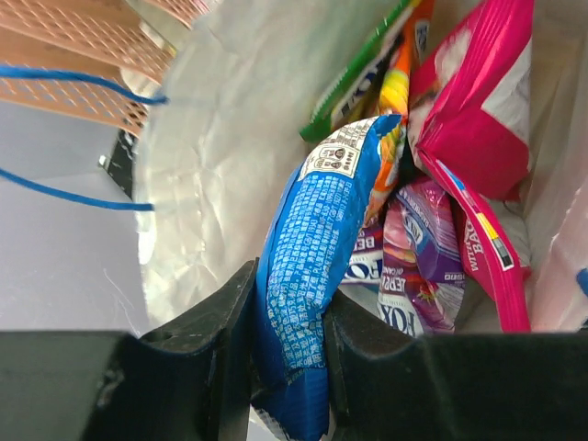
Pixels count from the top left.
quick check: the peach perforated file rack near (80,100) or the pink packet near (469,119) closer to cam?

The pink packet.

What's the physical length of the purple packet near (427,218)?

~69 millimeters.

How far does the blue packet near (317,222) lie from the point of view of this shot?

~109 millimeters.

